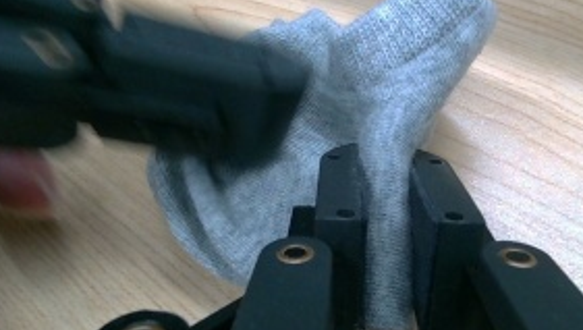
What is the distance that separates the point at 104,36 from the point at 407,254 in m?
0.069

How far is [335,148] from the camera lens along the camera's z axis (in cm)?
9.1

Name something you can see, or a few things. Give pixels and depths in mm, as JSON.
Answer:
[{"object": "grey sock", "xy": [372, 98], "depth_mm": 87}]

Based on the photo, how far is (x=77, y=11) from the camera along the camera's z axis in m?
0.094

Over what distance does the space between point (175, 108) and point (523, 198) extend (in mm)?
85

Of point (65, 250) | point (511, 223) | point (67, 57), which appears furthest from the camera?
point (65, 250)

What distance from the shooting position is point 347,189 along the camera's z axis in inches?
3.03

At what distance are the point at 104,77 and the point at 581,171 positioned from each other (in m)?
0.111

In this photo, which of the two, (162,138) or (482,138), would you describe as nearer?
(162,138)

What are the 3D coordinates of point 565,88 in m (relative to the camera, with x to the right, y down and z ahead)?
(0.079, -0.022, 0.122)

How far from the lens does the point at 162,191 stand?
105 mm

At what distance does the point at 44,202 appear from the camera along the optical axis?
116mm

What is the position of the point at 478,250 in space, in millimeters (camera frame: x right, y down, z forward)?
(29, 13, 67)

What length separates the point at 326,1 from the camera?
170 mm

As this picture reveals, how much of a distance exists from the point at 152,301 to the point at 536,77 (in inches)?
4.89

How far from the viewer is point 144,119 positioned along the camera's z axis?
0.084m

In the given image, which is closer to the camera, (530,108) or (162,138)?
(162,138)

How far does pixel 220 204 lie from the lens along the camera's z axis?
0.103m
